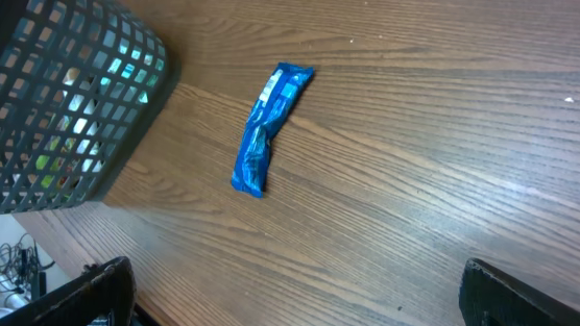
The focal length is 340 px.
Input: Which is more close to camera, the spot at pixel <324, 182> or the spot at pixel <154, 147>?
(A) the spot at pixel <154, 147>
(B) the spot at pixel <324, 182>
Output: B
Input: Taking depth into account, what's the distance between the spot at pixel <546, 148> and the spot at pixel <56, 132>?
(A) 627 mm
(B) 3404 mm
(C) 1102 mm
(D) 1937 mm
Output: A
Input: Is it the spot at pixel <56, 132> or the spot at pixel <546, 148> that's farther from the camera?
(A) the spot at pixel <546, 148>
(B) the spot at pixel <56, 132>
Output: B
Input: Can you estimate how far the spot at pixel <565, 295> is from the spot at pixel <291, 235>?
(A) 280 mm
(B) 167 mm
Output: A
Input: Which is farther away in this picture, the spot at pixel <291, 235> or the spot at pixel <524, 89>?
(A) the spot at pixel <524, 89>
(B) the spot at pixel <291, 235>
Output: B
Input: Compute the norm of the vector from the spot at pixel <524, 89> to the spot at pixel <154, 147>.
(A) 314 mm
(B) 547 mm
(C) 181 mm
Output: B
